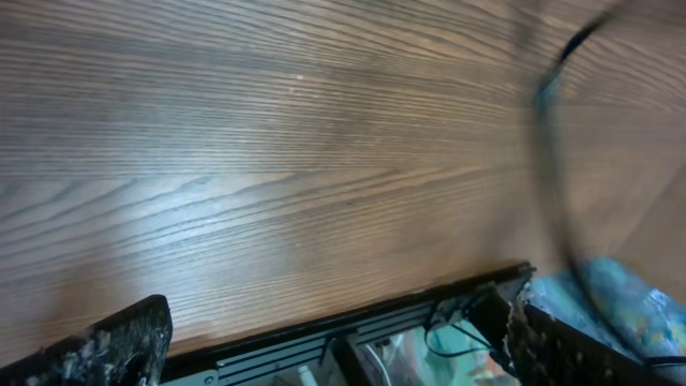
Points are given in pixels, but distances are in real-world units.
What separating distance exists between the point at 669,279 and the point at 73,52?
1.084 metres

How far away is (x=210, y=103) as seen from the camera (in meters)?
0.234

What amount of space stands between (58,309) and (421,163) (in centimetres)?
33.4

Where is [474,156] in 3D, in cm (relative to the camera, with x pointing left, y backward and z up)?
(-14.7, -39.3, 4.3)

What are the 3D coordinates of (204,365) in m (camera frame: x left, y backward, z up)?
(0.138, -0.341, -0.169)

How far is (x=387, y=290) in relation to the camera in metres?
0.460

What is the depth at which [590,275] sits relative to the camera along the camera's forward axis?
2.941 feet

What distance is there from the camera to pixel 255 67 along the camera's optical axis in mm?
234

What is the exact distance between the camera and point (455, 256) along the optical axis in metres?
0.494

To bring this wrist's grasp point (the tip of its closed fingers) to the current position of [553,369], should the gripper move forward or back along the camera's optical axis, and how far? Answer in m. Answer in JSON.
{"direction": "back", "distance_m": 0.019}

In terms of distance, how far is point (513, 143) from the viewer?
16.33 inches

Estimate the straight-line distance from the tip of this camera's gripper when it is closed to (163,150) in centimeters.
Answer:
19.6

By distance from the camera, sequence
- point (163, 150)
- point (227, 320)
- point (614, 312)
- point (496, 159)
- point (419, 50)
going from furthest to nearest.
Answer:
1. point (614, 312)
2. point (496, 159)
3. point (227, 320)
4. point (419, 50)
5. point (163, 150)

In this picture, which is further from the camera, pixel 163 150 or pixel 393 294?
pixel 393 294

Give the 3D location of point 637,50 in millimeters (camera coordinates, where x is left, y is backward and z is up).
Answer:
(-365, -428, 178)

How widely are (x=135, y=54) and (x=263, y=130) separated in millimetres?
92

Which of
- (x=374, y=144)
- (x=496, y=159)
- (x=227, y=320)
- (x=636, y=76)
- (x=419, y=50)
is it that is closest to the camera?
(x=419, y=50)

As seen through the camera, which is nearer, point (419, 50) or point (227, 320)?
point (419, 50)

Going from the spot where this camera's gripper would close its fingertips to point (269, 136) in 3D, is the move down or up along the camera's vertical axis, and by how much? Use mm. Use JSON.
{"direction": "up", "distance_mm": 77}

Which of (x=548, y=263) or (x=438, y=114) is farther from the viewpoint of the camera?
(x=548, y=263)

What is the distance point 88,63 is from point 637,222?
1026 mm

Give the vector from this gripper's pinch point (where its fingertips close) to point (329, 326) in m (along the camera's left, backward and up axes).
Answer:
(0.016, -0.324, -0.126)

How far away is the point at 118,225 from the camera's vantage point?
24.9 centimetres

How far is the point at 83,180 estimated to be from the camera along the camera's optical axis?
0.223 metres

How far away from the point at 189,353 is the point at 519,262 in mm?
532

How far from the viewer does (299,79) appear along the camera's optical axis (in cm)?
25.3

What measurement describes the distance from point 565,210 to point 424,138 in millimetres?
387
